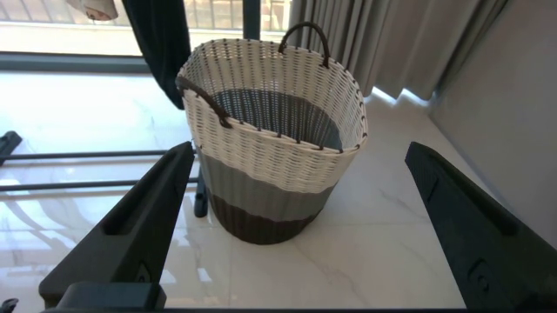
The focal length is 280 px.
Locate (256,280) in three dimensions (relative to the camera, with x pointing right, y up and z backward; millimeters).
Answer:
(-55, -343, -774)

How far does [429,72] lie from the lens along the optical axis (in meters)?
1.368

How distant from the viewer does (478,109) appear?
46.08 inches

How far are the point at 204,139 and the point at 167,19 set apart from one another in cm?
26.2

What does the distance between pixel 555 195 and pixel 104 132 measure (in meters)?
1.615

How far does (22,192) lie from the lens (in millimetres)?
899

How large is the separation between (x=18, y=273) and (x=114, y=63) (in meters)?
1.072

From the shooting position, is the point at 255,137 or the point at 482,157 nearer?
the point at 255,137

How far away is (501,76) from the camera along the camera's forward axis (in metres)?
1.084

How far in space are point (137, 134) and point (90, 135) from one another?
17.7 cm

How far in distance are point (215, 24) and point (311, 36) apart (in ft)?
1.705

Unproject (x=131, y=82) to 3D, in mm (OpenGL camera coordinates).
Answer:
(-725, 371, -1409)

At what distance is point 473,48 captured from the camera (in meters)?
1.224

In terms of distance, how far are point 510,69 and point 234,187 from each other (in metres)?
1.125

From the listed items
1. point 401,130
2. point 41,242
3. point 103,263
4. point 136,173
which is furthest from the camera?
point 401,130

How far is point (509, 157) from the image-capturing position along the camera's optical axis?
102.6 cm

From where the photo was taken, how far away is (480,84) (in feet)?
3.833

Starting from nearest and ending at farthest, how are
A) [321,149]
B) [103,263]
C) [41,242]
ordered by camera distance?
[103,263] < [321,149] < [41,242]

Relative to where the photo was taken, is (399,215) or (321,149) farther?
(399,215)

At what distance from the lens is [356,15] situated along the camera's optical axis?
1186 mm

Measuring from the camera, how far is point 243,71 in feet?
2.786

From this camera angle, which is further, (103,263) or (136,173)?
(136,173)

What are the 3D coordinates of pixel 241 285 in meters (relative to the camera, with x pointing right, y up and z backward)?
(-0.094, -0.351, -0.760)
